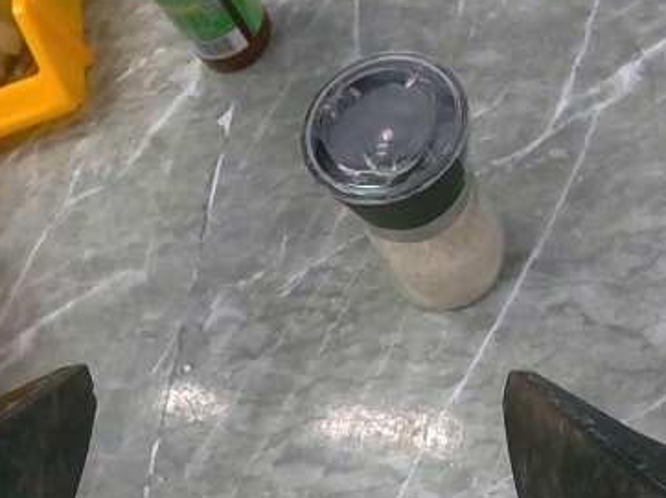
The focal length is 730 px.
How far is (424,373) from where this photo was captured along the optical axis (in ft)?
1.175

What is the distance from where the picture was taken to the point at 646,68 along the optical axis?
383 millimetres

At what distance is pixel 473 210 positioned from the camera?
0.309m

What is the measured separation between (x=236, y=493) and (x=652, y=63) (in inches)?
12.21

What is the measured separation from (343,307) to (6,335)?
0.740 ft

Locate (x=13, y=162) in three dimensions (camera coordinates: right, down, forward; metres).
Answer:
(-0.226, -0.061, 0.509)

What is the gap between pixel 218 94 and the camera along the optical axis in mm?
471

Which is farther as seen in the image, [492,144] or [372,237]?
[492,144]

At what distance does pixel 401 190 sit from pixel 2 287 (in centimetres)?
32.6

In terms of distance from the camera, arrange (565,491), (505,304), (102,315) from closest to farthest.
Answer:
(565,491), (505,304), (102,315)

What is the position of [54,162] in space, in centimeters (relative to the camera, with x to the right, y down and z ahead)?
(-19.1, -5.9, 49.6)

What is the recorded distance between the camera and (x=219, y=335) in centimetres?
40.3

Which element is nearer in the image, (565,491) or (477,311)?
(565,491)

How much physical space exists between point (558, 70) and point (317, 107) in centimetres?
18.3

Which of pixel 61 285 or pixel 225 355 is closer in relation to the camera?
pixel 225 355

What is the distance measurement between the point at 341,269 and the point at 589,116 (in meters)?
0.152

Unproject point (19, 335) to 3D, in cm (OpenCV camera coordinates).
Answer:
(-19.9, 5.5, 45.0)

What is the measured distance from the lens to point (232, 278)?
415 millimetres

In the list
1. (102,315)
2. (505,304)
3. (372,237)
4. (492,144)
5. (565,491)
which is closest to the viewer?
(565,491)

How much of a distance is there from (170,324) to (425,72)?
224mm

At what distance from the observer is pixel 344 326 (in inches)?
15.02

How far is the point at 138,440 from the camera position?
39.5 centimetres

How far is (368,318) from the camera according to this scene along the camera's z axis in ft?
1.243
